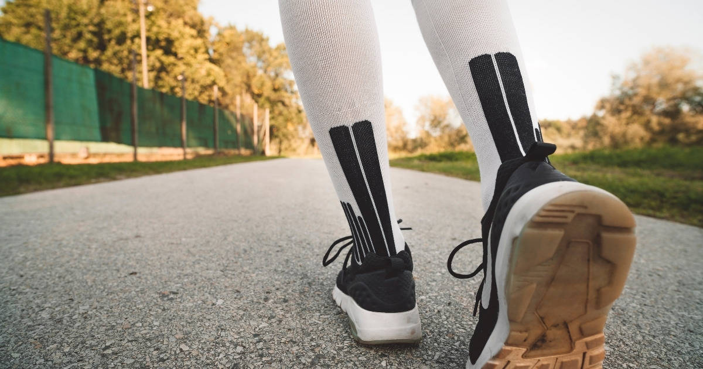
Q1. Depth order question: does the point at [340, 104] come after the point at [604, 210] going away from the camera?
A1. yes

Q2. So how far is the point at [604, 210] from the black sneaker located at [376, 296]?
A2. about 22.3 cm

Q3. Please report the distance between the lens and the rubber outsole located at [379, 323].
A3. about 42.5 cm

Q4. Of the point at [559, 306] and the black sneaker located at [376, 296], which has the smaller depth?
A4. the point at [559, 306]

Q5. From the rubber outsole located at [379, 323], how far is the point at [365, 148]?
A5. about 17.2 cm

